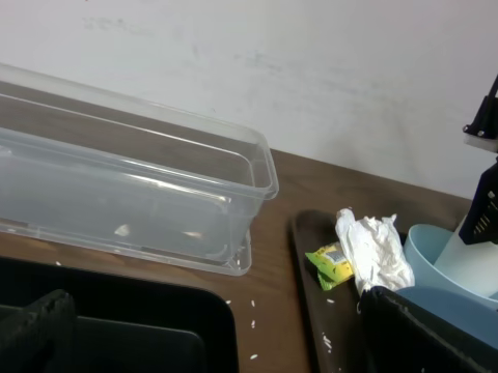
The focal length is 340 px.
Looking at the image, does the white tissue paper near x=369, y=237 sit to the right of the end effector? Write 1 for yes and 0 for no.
1
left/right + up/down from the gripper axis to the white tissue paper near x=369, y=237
168 millimetres right; 139 millimetres down.
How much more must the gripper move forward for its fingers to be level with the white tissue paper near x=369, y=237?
Roughly 235 millimetres.
